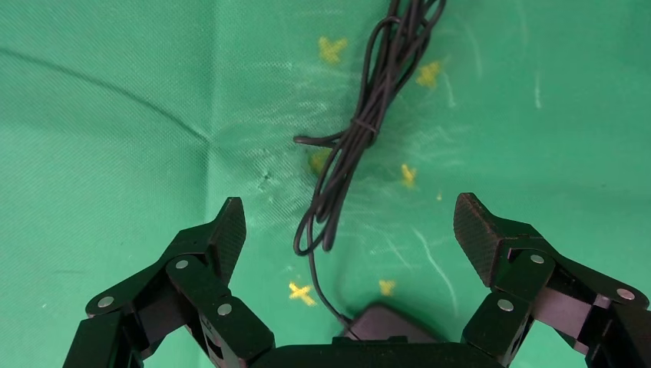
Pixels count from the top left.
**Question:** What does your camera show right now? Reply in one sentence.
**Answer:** A bundled black cable running to a dark rounded object lies on a green surface with yellow marks, with my black gripper at the bottom of the view.

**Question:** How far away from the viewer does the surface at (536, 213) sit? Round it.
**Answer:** Roughly 22 centimeters.

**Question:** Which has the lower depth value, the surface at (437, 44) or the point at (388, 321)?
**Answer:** That would be the surface at (437, 44).

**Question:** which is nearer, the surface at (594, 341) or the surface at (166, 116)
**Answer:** It looks like the surface at (594, 341) is nearer.

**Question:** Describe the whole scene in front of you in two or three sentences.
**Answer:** I am looking at a green, slightly creased surface with several yellow marks and some pale scuffs on it. A bundle of black cable stretches down from the top of the view, and a strand of it leads to a dark rounded object partly hidden at the bottom. The two fingers of my black gripper are open on either side.

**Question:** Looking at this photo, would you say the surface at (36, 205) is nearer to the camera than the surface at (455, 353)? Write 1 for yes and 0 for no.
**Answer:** 0

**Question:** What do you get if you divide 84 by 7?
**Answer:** Twelve.

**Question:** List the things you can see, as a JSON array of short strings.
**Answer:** ["bundled black cable", "dark rounded object attached to the cable", "green fabric-like surface", "yellow marks", "black gripper with two fingers"]

